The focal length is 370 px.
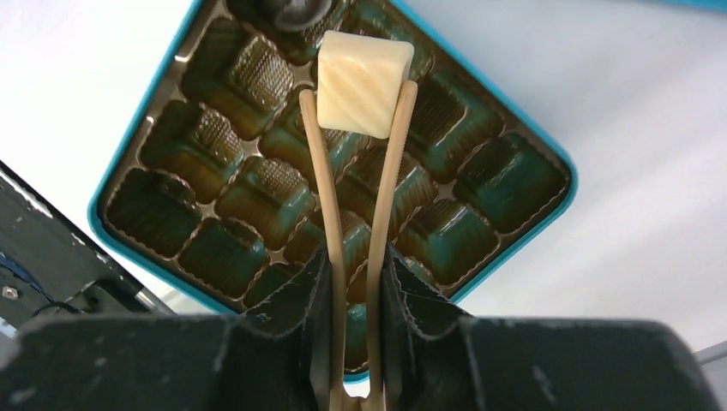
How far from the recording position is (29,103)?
0.223 m

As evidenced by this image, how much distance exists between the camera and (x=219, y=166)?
22.3 centimetres

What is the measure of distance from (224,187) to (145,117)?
0.048 m

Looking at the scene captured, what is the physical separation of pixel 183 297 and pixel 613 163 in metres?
0.308

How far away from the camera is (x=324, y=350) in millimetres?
78

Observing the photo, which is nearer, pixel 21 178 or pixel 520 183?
pixel 520 183

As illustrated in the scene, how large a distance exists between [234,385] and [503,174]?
174 millimetres

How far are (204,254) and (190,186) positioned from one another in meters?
0.043

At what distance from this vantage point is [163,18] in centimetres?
20.0

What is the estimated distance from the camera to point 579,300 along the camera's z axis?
0.872ft

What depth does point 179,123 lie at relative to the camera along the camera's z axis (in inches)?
7.74

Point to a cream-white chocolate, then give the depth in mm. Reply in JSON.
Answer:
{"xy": [361, 82], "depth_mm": 101}

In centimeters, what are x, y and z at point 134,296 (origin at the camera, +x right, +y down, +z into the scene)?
(-17.3, 6.9, 28.1)

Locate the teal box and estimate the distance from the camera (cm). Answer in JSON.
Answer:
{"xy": [506, 171], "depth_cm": 18.3}

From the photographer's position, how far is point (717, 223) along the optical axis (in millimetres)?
236

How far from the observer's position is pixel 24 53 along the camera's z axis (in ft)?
0.691

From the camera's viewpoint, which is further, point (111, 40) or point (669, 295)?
point (669, 295)

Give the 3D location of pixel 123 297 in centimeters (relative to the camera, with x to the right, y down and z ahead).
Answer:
(-18.1, 6.9, 28.0)
